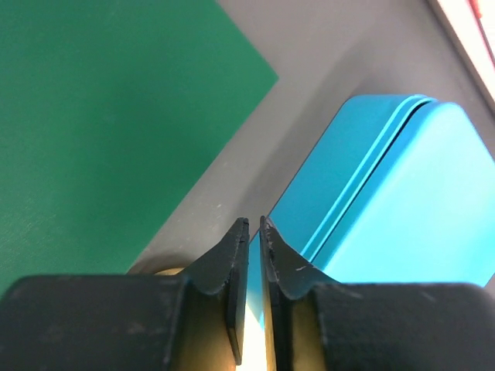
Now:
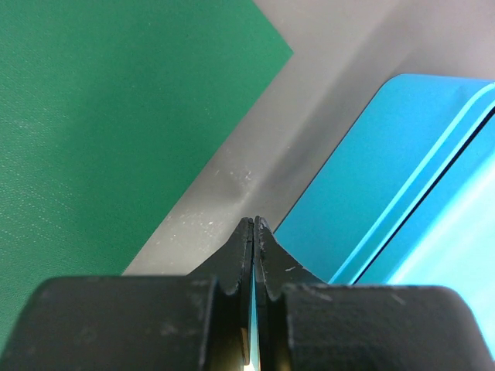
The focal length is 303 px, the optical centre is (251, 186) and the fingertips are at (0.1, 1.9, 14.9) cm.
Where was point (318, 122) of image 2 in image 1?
[296, 133]
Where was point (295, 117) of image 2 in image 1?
[278, 128]
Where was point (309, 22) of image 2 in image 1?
[289, 57]
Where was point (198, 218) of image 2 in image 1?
[209, 201]
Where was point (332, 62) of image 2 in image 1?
[305, 86]
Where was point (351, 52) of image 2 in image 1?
[319, 80]
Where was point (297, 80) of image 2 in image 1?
[280, 99]
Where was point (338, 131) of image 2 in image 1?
[310, 141]
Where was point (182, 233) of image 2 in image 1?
[197, 212]
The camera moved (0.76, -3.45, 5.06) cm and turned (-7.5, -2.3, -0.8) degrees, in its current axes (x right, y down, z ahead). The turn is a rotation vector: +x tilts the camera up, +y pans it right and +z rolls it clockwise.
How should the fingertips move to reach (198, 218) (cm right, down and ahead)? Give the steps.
Same point in image 1: (209, 201)
Lens distortion: small
Without the rotation = (209, 201) rotated by (7.5, 2.3, 0.8) degrees = (221, 161)
Shift in y = 161 − 218 = -57 px
Pixels from centre = 161 − 186 = -25 px
Depth = (focal length × move down − pixels from centre × move ahead) / shift = (303 × (-3.45) − (-25) × 5.06) / (-57) = (-1045.35 − (-126.5)) / (-57) = -918.85 / (-57) = 16.1 cm
Right of the camera = (x − centre x) × depth / focal length = (198 − 251) × 16.1 / 303 = -2.8 cm
Down from the camera = (y − centre y) × depth / focal length = (218 − 186) × 16.1 / 303 = 1.7 cm
From the fingertips = (right, down, depth) − fingertips = (-2.8, 1.7, 16.1) − (0.1, 1.9, 14.9) = (-2.9, -0.2, 1.2) cm
Would the fingertips close on that exact spot? maybe
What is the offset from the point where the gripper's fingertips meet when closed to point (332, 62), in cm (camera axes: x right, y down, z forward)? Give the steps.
Same point in image 1: (305, 86)
Lens distortion: small
Without the rotation = (305, 86) rotated by (7.5, 2.3, 0.8) degrees = (323, 40)
Shift in y = 40 − 62 = -22 px
Pixels from centre = 40 − 186 = -146 px
Depth = (focal length × move down − pixels from centre × move ahead) / shift = (303 × (-3.45) − (-146) × 5.06) / (-22) = (-1045.35 − (-738.76)) / (-22) = -306.59 / (-22) = 13.9 cm
Right of the camera = (x − centre x) × depth / focal length = (332 − 251) × 13.9 / 303 = 3.7 cm
Down from the camera = (y − centre y) × depth / focal length = (62 − 186) × 13.9 / 303 = -5.7 cm
From the fingertips = (right, down, depth) − fingertips = (3.7, -5.7, 13.9) − (0.1, 1.9, 14.9) = (3.6, -7.6, -1.0) cm
Would the fingertips close on that exact spot? no
